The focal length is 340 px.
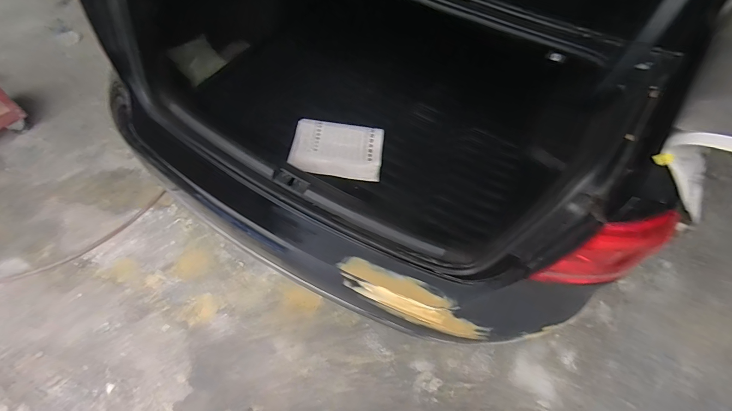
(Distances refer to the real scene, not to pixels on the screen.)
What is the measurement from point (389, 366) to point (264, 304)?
54.4cm

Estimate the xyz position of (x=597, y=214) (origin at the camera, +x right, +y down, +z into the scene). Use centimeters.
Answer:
(38.9, 1.5, 57.3)

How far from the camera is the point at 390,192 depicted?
103.9 centimetres

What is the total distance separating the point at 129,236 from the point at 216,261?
42.3 cm

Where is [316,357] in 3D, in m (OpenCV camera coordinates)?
(-0.190, 0.577, 1.293)

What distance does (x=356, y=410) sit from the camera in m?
1.218

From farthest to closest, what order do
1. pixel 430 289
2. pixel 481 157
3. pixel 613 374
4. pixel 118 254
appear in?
pixel 118 254
pixel 613 374
pixel 481 157
pixel 430 289

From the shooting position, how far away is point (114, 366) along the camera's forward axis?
3.980 feet

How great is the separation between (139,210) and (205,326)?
2.070 ft

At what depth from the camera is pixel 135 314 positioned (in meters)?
1.309

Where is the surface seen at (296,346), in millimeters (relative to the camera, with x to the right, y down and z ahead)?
(-266, 539, 1302)

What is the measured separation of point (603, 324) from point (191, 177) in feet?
5.578

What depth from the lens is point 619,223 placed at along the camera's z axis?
562 mm

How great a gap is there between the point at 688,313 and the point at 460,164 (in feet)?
3.954

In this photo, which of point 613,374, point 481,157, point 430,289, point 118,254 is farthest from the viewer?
point 118,254

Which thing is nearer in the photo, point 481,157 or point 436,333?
point 436,333

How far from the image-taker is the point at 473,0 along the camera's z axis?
695 mm

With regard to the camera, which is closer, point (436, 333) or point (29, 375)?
point (436, 333)

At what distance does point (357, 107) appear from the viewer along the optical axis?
1.438 m

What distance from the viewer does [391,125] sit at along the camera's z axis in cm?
115.4

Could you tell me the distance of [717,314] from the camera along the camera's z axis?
1359mm

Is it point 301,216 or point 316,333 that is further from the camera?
point 316,333

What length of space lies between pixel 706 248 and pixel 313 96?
1.844 metres
